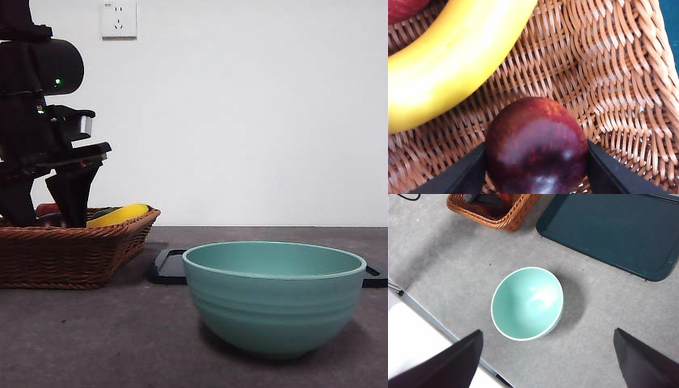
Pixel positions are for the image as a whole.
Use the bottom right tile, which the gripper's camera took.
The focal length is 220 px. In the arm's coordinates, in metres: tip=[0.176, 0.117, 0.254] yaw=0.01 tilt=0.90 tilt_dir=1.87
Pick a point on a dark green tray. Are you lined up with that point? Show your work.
Dark green tray: at (623, 225)
Where the gripper would land if lowered straight down: (601, 375)
Error right in the image ≈ 0.066 m
Error up in the image ≈ 0.250 m
Image right, in the arm's axes = (cos(yaw), sin(yaw)) = (cos(0.01), sin(0.01)) = (1.000, 0.010)
Image up, in the arm's axes = (-sin(yaw), cos(yaw)) = (-0.010, 1.000)
Move = error right × image right + error up × image up = 0.066 × (1.000, 0.010) + 0.250 × (-0.010, 1.000) = (0.064, 0.251) m
Goal = tip + move = (0.176, 0.117) + (0.064, 0.251) = (0.240, 0.368) m
Length of the move = √(0.064² + 0.251²) = 0.259 m
Lined up (within 0.02 m)? 0.259 ≥ 0.02, so no
